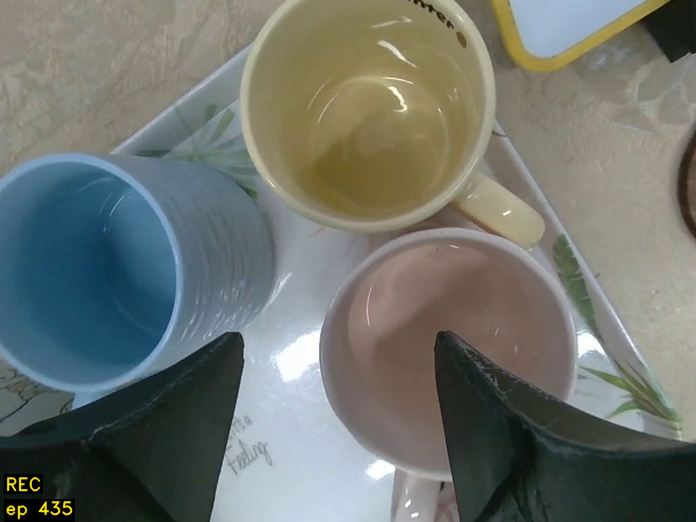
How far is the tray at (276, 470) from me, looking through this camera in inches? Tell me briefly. The depth at the tray at (276, 470) is 10.3in.
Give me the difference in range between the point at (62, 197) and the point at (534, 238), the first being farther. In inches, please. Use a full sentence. The extra depth of the point at (62, 197) over the point at (534, 238) is 1.6in.
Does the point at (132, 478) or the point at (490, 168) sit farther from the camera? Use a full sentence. Out of the point at (132, 478) and the point at (490, 168), the one further from the camera is the point at (490, 168).
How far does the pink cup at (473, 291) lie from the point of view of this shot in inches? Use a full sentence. Measured from the camera, the pink cup at (473, 291) is 8.4in away.
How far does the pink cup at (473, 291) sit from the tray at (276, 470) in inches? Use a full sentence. In the real scene, the tray at (276, 470) and the pink cup at (473, 291) are separated by 6.1in, point to point.
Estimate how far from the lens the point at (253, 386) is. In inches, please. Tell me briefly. The depth of the point at (253, 386) is 10.2in.
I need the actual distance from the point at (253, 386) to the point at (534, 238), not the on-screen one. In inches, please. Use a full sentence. The point at (534, 238) lies at a distance from the point at (253, 386) of about 6.9in.
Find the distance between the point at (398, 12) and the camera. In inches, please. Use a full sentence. The distance from the camera to the point at (398, 12) comes out to 5.8in.
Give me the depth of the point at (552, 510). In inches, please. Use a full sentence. Relative to the camera, the point at (552, 510) sits at a depth of 2.3in.
